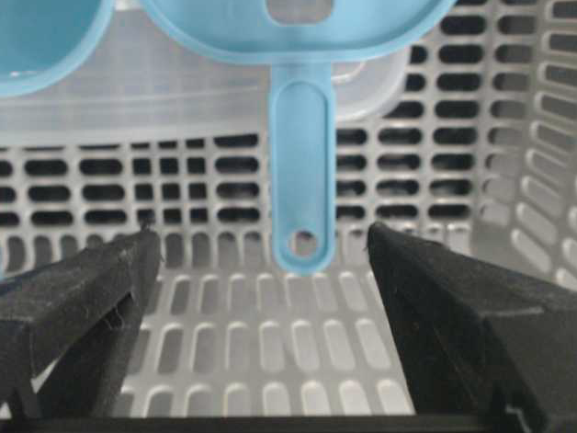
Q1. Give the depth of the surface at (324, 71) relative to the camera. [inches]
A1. 8.5 in.

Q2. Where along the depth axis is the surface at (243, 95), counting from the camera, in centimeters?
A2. Around 22.8 cm.

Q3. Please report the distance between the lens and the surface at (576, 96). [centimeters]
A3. Close to 26.5 cm.

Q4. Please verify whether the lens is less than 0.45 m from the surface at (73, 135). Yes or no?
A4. yes

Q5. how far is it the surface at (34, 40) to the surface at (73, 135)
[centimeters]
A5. Somewhere around 3.8 cm.

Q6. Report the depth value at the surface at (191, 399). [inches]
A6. Depth: 9.6 in.

